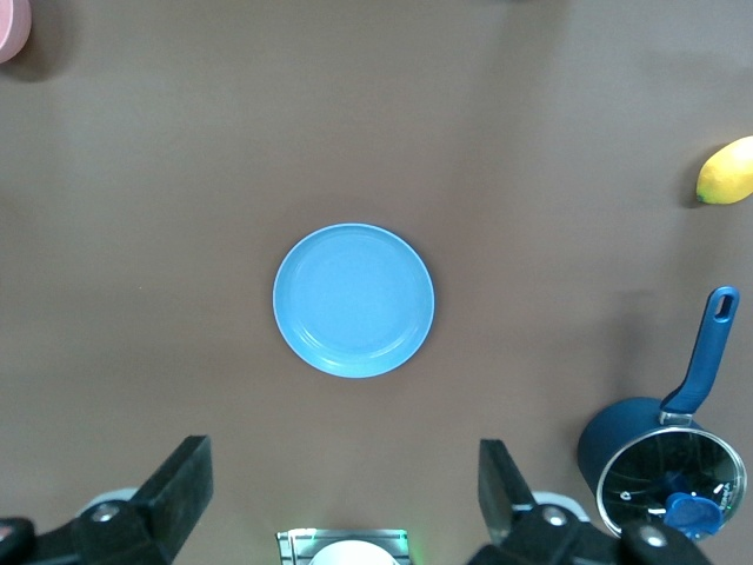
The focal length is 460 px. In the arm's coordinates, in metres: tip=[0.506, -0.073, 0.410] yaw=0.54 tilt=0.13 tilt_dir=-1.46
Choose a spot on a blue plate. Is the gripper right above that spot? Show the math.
Blue plate: at (354, 291)
Going straight down, the gripper lands at: (385, 255)
Gap right in the image: about -0.039 m
Gap up in the image: about -0.045 m
Image right, in the arm's axes = (cos(yaw), sin(yaw)) = (cos(0.54), sin(0.54)) = (0.858, 0.514)
Image up, in the arm's axes = (-sin(yaw), cos(yaw)) = (-0.514, 0.858)
Move = gap right * image right + gap up * image up = -0.039 * (0.858, 0.514) + (-0.045) * (-0.514, 0.858) = (-0.010, -0.059) m
Target = tip + move = (0.506, -0.073) + (-0.010, -0.059) = (0.496, -0.132) m
Distance to move = sqrt((-0.010)^2 + (-0.059)^2) = 0.060 m
Lined up (within 0.02 m)? 0.060 >= 0.02, so no
